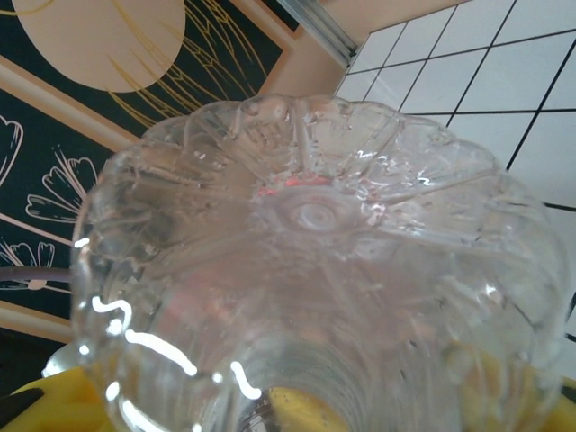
Prompt: So how much further back is the surface at (x=199, y=18) than the surface at (x=425, y=62), then?
Response: 4 in

Prompt: For the surface at (x=201, y=13) and the surface at (x=511, y=159), how much farther from the camera is the first?
Response: 11 in

Prompt: How do the surface at (x=321, y=44) and the surface at (x=573, y=327) compare, which is closer to the camera?
Response: The surface at (x=573, y=327)

Prompt: What's the range from the camera to the surface at (x=76, y=30)?
Response: 22 in

Prompt: Report the point-to-point distance between the surface at (x=425, y=62) and the surface at (x=321, y=44).
Response: 12 in

